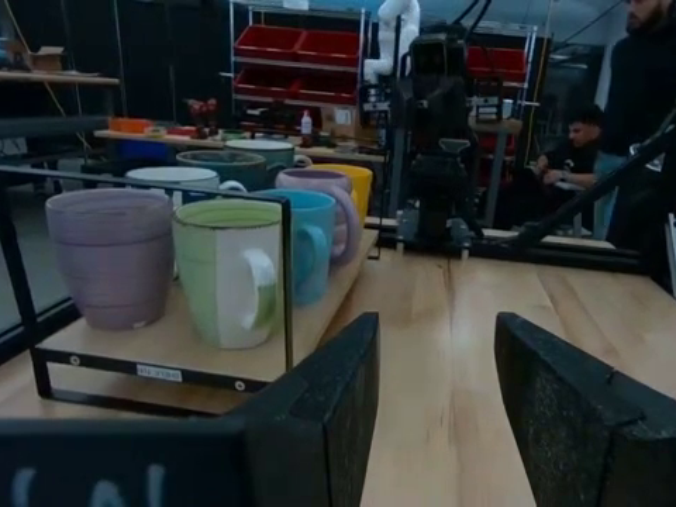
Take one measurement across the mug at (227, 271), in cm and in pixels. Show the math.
Actual span ≈ 11.8 cm
Edge pixels: (227, 199), (227, 348)
Span in the image = 348 - 199 = 149 px
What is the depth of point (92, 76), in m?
3.537
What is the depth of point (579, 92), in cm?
404.2
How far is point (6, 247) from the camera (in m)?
0.309
